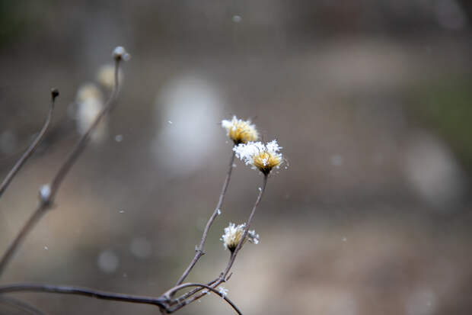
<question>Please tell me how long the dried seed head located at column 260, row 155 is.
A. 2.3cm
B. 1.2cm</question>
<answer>B.</answer>
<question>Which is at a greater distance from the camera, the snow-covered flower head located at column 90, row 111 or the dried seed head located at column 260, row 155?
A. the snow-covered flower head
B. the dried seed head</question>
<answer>A.</answer>
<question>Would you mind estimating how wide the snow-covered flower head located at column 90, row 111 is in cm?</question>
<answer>1.0cm</answer>
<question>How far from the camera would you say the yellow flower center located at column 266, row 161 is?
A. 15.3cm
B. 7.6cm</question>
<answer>A.</answer>
